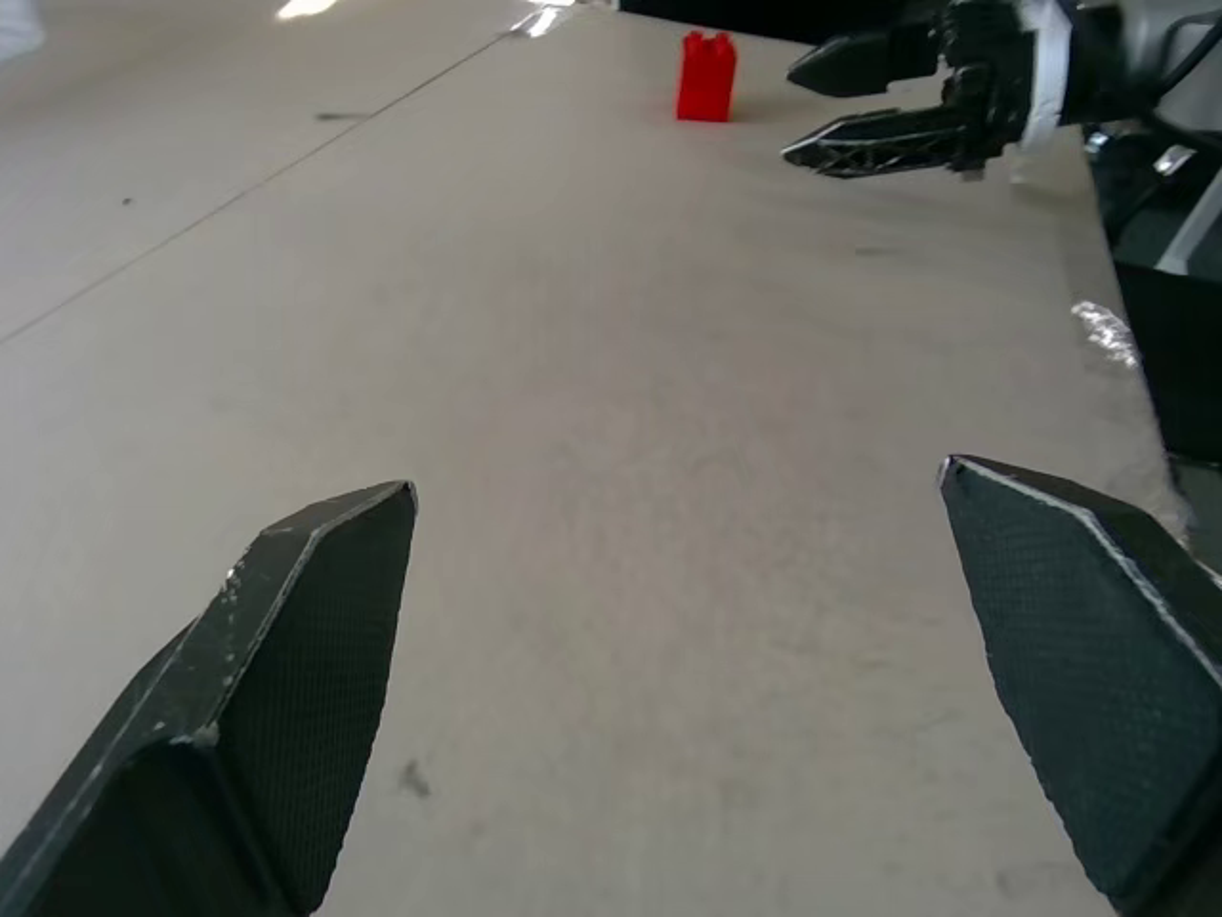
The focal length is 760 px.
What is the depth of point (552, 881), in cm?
14.1
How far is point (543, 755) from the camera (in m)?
0.158
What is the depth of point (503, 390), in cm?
24.3
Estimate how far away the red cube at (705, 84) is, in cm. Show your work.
True span ≈ 4.3 cm
Opposite edges: (701, 121), (711, 36)
Span in the image = √((711 − 701)² + (121 − 36)²) = 86 px
Distance = focal length × true span / span in the image = 760 × 4.3 / 86 = 38.0 cm
